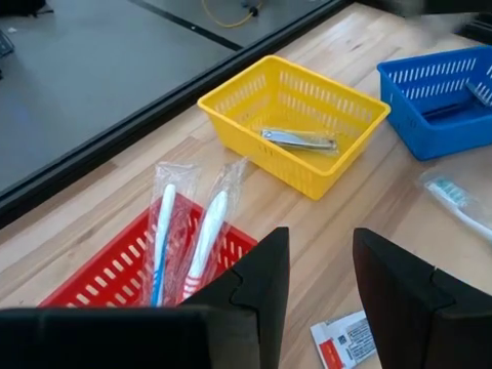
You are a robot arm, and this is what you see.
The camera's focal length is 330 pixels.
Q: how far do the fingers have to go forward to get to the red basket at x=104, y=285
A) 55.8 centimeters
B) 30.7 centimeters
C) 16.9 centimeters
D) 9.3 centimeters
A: D
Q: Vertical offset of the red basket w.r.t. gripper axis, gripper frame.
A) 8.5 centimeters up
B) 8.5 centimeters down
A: B
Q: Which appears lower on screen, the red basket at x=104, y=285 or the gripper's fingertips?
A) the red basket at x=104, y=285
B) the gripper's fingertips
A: A
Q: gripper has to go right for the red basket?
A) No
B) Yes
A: A
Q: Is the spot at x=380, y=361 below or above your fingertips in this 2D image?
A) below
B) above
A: A
